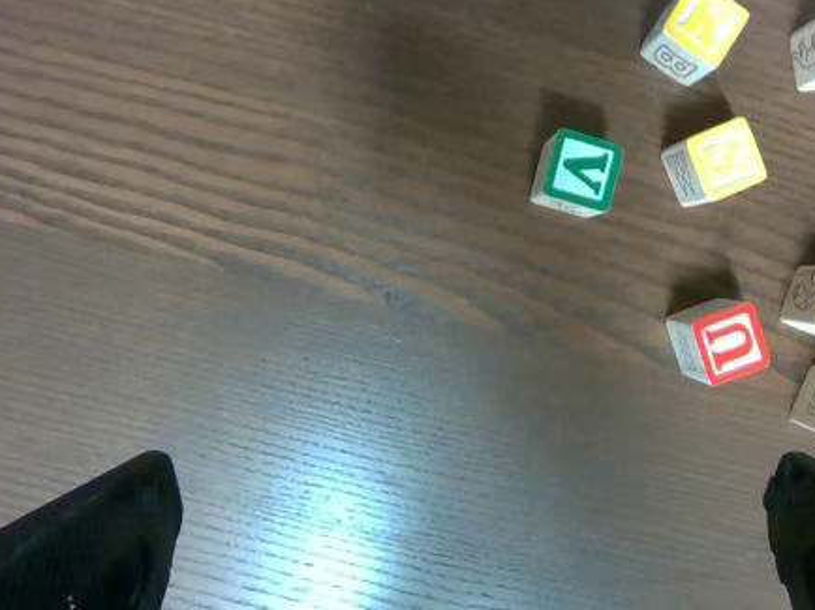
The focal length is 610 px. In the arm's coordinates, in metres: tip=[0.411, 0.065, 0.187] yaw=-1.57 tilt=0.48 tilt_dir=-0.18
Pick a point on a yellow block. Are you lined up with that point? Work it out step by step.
Yellow block: at (708, 19)
Going straight down, the gripper lands at: (426, 352)
Error right in the image ≈ 0.121 m
Error up in the image ≈ 0.150 m
Image right, in the arm's axes = (cos(yaw), sin(yaw)) = (cos(-1.57), sin(-1.57)) = (0.001, -1.000)
Image up, in the arm's axes = (-sin(yaw), cos(yaw)) = (1.000, 0.001)
Move = error right × image right + error up × image up = 0.121 × (0.001, -1.000) + 0.150 × (1.000, 0.001) = (0.150, -0.121) m
Target = tip + move = (0.411, 0.065) + (0.150, -0.121) = (0.561, -0.056) m
Distance to move = √(0.150² + (-0.121)²) = 0.193 m
Lined up (within 0.02 m)? 0.193 ≥ 0.02, so no
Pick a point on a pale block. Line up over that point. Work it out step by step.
Pale block: at (579, 169)
Going straight down, the gripper lands at: (426, 352)
Error right in the image ≈ 0.064 m
Error up in the image ≈ 0.082 m
Image right, in the arm's axes = (cos(yaw), sin(yaw)) = (cos(-1.57), sin(-1.57)) = (0.001, -1.000)
Image up, in the arm's axes = (-sin(yaw), cos(yaw)) = (1.000, 0.001)
Move = error right × image right + error up × image up = 0.064 × (0.001, -1.000) + 0.082 × (1.000, 0.001) = (0.082, -0.064) m
Target = tip + move = (0.411, 0.065) + (0.082, -0.064) = (0.493, 0.001) m
Distance to move = √(0.082² + (-0.064)²) = 0.104 m
Lined up to begin with (within 0.02 m)? 0.104 ≥ 0.02, so no
